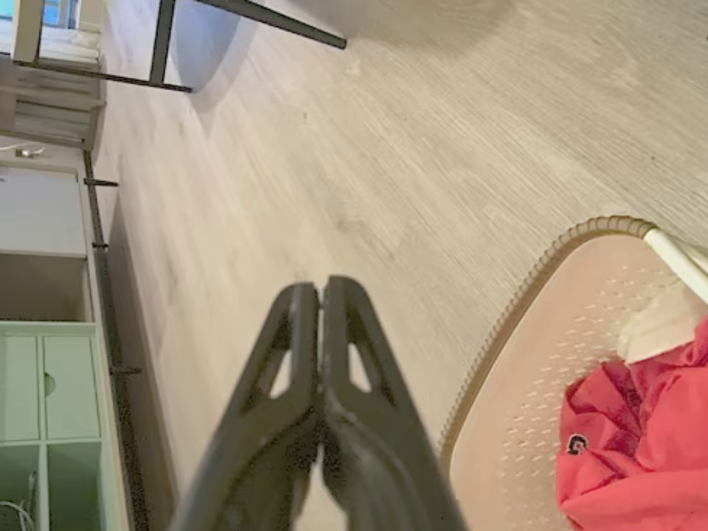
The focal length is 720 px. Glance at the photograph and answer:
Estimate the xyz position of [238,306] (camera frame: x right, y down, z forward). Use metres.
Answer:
(-0.242, 0.081, 1.498)

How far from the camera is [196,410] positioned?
5.703ft

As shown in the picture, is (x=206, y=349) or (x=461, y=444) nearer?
(x=461, y=444)

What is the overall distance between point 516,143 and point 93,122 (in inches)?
111.28

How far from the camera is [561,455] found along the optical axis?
0.54 meters

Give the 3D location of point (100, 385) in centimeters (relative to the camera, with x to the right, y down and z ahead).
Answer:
(-70.9, 33.2, 201.3)

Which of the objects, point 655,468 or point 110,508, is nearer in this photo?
point 655,468

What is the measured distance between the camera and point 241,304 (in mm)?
1480

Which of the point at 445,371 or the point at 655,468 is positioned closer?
the point at 655,468

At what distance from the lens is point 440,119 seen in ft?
2.78

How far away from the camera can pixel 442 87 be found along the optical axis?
848mm

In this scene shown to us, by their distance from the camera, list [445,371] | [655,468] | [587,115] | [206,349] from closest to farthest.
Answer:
[655,468], [587,115], [445,371], [206,349]

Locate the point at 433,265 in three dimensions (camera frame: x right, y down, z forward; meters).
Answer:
(0.093, -0.002, 0.851)

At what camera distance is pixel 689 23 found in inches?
21.51

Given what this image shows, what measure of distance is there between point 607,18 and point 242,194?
991mm

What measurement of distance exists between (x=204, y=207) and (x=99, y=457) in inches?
27.45

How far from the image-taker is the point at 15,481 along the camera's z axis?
6.093 ft

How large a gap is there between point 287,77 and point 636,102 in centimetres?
82.6

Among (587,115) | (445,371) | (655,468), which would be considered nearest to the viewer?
(655,468)

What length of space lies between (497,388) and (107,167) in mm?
2876

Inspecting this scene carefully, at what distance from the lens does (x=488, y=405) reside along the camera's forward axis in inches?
21.74

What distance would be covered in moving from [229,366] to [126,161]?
1.47 meters

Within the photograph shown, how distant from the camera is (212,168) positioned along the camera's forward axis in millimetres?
1706
